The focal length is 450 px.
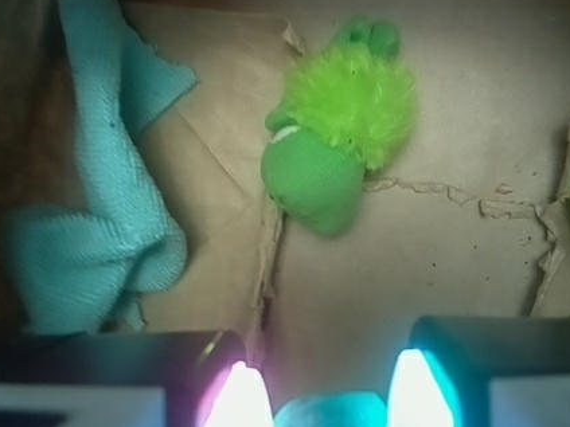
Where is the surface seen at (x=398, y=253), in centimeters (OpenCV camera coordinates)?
(4.5, 1.6, 17.4)

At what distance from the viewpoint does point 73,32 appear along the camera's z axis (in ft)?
0.514

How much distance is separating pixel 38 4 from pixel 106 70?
4.3 cm

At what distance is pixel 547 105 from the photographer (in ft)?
0.512

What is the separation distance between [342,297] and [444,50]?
103 millimetres

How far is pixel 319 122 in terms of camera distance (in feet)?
0.461

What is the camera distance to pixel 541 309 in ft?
0.530

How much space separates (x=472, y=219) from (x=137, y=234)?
124 millimetres

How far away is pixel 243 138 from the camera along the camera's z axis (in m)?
0.180

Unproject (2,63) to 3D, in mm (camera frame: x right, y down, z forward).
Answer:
(-106, -56, 163)

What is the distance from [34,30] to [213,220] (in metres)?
0.101

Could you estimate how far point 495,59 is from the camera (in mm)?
158

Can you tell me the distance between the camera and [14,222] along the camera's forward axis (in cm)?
16.9

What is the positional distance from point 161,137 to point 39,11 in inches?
2.59

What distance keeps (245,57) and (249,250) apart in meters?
0.078

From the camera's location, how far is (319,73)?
140 mm

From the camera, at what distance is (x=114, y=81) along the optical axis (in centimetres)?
15.5

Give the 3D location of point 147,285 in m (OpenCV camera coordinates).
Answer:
(-0.056, 0.029, 0.183)
